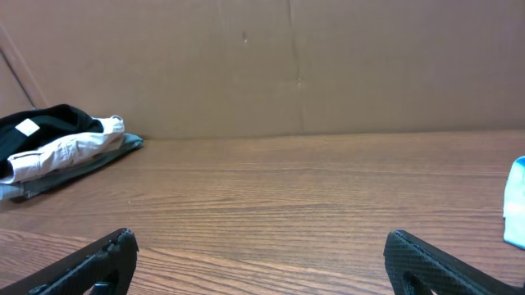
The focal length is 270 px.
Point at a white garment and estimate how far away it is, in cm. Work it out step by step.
Pixel: (74, 148)
Edges: (56, 139), (67, 166)
Apparent span = √((67 - 56)² + (166 - 139)²) = 29 px
Real span ≈ 6.0 cm
Distance = focal length × real span / apparent span = 270 × 6.0 / 29 = 55.9 cm
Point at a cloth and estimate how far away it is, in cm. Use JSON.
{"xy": [29, 188], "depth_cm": 55.0}
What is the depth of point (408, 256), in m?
0.080
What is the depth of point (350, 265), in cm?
30.0
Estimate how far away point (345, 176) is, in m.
0.462
